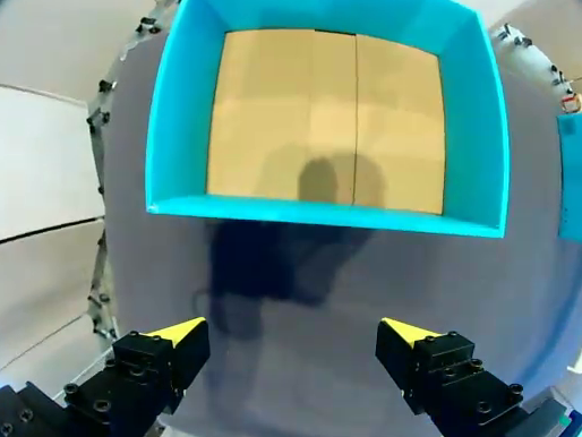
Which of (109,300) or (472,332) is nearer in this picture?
(472,332)

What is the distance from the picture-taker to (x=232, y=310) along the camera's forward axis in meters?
0.36

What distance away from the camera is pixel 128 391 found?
0.143 feet

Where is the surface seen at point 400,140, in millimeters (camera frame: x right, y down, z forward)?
(158, -115, 310)

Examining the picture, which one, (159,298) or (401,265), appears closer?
(401,265)

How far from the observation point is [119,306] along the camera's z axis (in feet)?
1.28

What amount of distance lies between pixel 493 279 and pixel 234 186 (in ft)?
1.60

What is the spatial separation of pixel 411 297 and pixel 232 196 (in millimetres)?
318

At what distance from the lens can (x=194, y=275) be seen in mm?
361

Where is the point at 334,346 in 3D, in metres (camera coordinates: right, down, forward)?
(0.073, 0.215, 0.357)

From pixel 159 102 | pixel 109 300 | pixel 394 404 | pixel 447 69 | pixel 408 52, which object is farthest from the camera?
pixel 109 300

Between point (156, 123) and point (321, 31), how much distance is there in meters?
0.29

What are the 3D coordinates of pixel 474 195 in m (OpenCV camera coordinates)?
(0.227, -0.032, 0.232)

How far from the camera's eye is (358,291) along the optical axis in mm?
343

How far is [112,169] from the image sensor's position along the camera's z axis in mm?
352

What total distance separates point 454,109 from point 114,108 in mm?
590

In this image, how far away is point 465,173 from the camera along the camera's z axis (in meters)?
0.25

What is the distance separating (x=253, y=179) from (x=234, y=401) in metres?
0.45

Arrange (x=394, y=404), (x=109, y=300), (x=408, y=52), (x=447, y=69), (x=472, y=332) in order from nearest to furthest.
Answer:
(x=447, y=69), (x=408, y=52), (x=472, y=332), (x=394, y=404), (x=109, y=300)

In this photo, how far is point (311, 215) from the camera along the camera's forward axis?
19.7cm

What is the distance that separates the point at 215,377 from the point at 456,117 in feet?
2.04

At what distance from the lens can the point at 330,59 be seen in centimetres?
30.1

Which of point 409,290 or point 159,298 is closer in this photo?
point 409,290
